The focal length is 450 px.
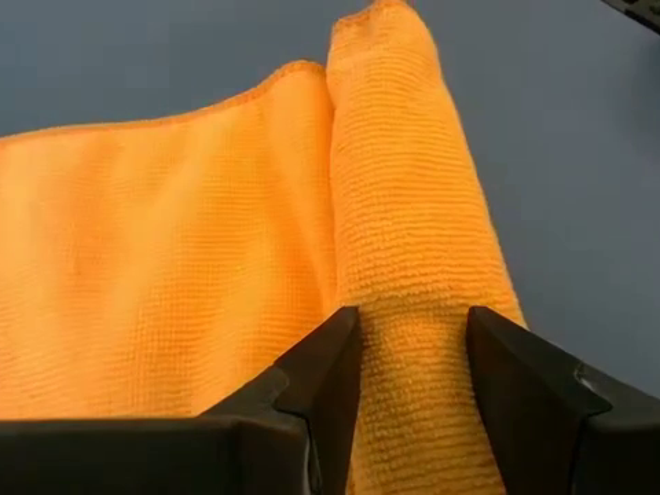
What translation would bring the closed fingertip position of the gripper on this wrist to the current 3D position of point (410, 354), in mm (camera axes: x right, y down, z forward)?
(-2, 4, -7)

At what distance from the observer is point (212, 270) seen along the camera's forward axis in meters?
0.139

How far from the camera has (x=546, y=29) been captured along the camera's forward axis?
0.628 ft

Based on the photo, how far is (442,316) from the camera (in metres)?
0.103

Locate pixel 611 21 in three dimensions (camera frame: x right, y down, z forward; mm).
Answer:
(128, -104, 192)

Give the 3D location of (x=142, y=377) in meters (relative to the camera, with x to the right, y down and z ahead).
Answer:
(-0.050, 0.035, 0.123)

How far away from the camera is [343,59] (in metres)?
0.151

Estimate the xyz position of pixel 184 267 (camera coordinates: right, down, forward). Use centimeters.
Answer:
(-4.3, 0.6, 13.7)

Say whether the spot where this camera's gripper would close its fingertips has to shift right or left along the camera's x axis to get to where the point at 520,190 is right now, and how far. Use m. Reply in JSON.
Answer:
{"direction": "right", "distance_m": 0.045}

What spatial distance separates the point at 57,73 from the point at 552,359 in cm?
21.6

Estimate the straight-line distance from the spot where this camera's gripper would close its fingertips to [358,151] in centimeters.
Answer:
5.2

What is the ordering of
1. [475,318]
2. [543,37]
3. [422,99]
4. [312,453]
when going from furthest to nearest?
1. [543,37]
2. [422,99]
3. [475,318]
4. [312,453]

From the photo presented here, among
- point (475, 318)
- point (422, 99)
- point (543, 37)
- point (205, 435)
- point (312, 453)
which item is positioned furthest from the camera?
point (543, 37)

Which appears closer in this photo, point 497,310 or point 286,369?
point 286,369

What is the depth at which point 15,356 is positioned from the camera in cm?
13.1

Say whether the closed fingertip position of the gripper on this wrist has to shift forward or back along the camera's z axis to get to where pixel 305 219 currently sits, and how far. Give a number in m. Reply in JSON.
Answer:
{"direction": "forward", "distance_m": 0.036}

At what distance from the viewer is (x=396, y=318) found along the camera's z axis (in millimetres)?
104

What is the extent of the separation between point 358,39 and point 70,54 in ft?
0.429

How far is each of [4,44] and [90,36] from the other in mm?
35

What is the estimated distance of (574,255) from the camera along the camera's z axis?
0.436 feet

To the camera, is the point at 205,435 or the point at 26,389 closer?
the point at 205,435

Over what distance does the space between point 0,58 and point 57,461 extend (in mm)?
225

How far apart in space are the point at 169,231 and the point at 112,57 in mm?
104

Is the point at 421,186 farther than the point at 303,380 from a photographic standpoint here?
Yes

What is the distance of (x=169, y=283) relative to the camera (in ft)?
0.442

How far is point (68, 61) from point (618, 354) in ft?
0.773

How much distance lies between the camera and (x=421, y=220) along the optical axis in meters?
0.113
